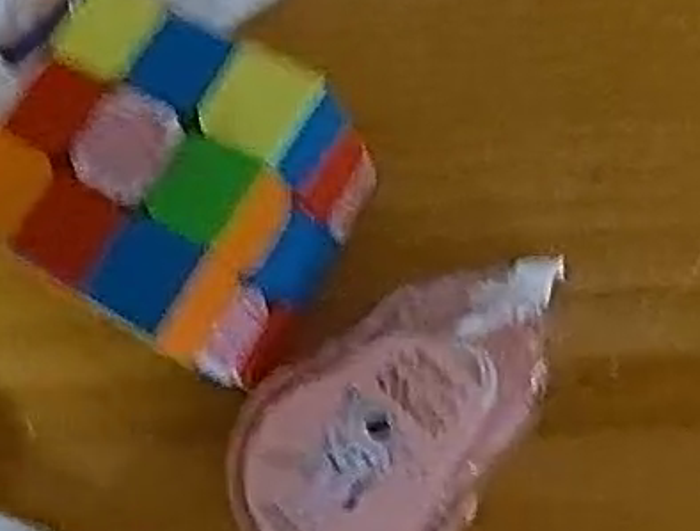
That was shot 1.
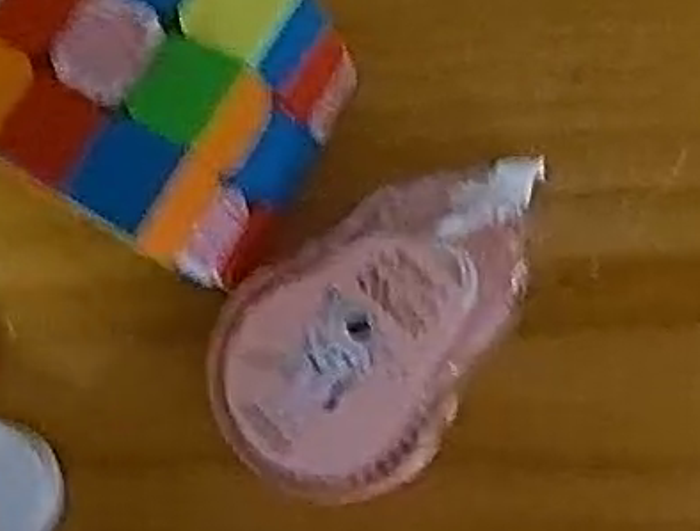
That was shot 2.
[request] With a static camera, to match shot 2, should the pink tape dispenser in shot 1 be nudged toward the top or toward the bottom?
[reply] toward the top
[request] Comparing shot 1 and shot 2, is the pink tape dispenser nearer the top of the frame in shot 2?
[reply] yes
